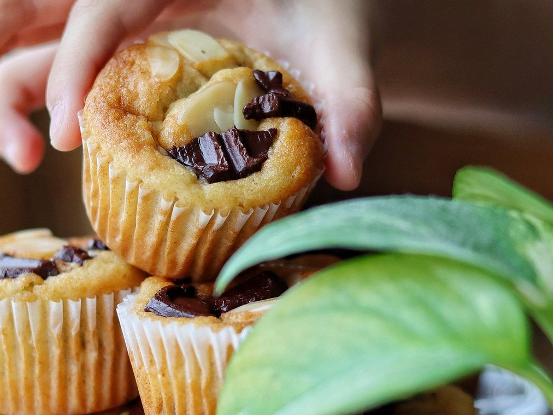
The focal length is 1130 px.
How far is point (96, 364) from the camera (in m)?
0.34
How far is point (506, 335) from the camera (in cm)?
21.8
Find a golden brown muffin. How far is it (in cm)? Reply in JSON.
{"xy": [169, 130], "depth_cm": 31.5}
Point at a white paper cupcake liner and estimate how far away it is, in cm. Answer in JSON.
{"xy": [168, 220], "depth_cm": 31.0}
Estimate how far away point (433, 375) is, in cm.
21.4
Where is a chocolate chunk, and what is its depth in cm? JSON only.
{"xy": [225, 153], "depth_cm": 30.5}
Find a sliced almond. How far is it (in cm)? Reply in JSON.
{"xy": [196, 45], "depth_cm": 33.6}
